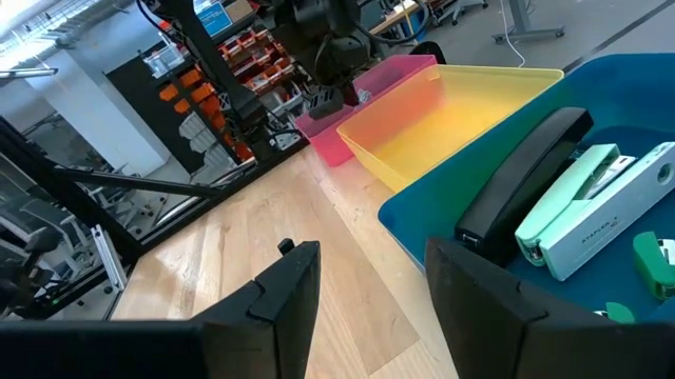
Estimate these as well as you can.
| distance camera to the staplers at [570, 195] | 24.6 cm |
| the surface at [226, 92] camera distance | 65.9 cm |
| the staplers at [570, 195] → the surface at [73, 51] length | 549.7 cm |
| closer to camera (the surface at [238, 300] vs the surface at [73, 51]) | the surface at [238, 300] |
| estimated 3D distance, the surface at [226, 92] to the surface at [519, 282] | 67.5 cm |
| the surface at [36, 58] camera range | 406.2 cm |
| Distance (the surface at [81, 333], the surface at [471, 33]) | 451.9 cm |
